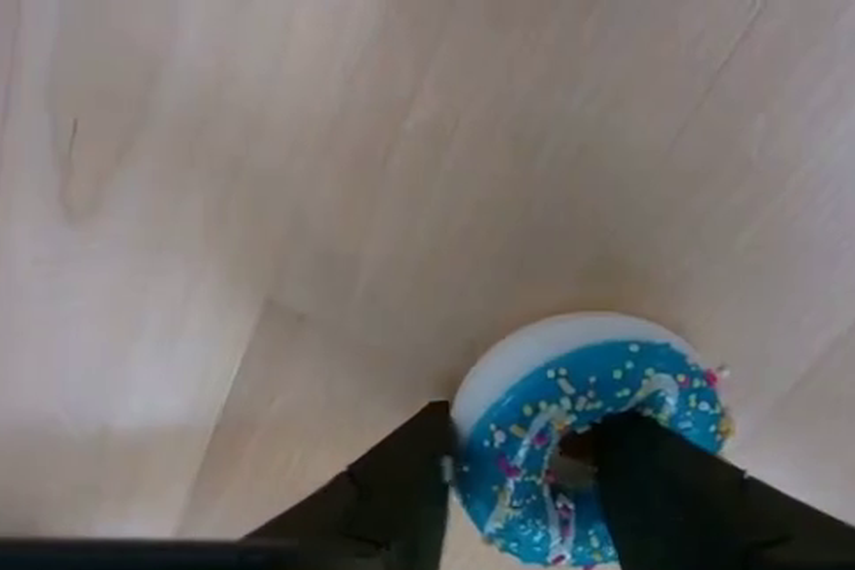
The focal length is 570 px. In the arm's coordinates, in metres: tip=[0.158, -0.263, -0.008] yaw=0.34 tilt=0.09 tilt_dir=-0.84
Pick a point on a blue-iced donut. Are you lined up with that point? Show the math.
Blue-iced donut: at (592, 461)
Going straight down, the gripper lands at: (506, 423)
Error right in the image ≈ 0.013 m
Error up in the image ≈ 0.001 m
Image right, in the arm's axes = (cos(yaw), sin(yaw)) = (cos(0.34), sin(0.34)) = (0.943, 0.333)
Image up, in the arm's axes = (-sin(yaw), cos(yaw)) = (-0.333, 0.943)
Move = error right * image right + error up * image up = 0.013 * (0.943, 0.333) + 0.001 * (-0.333, 0.943) = (0.012, 0.005) m
New position = tip + move = (0.158, -0.263) + (0.012, 0.005) = (0.170, -0.258) m
Length of the move = sqrt(0.012^2 + 0.005^2) = 0.013 m
Lined up (within 0.02 m)? 0.013 < 0.02, so yes
